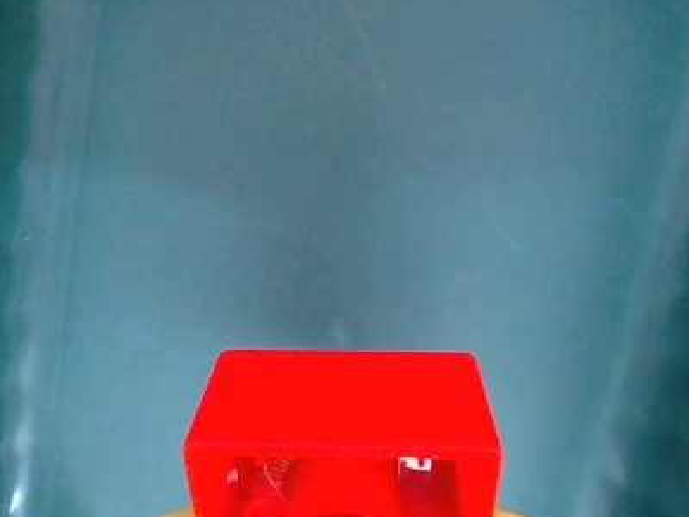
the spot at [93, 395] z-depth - 5.7 inches
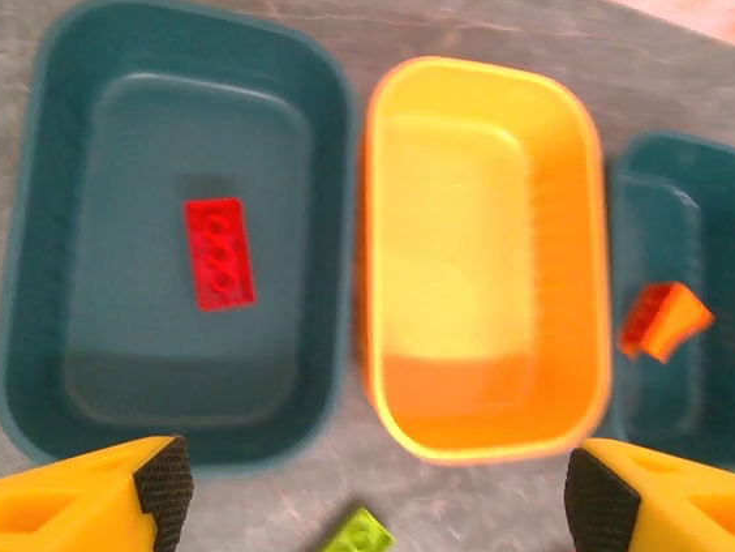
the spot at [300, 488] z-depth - 13.0 inches
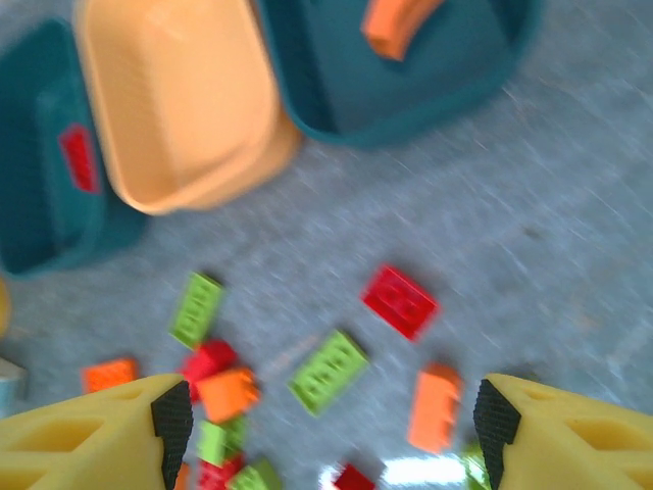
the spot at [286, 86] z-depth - 10.7 inches
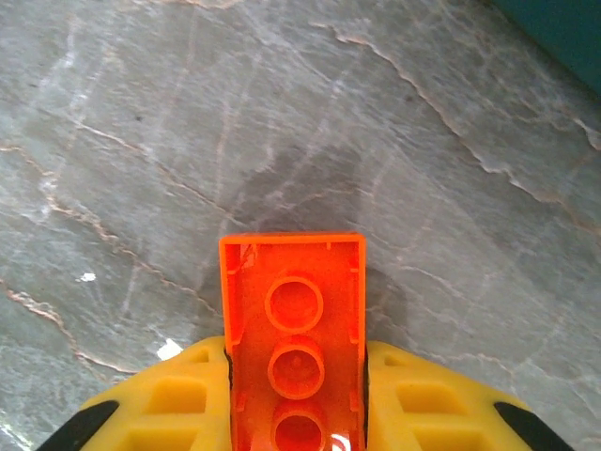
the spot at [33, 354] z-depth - 3.8 inches
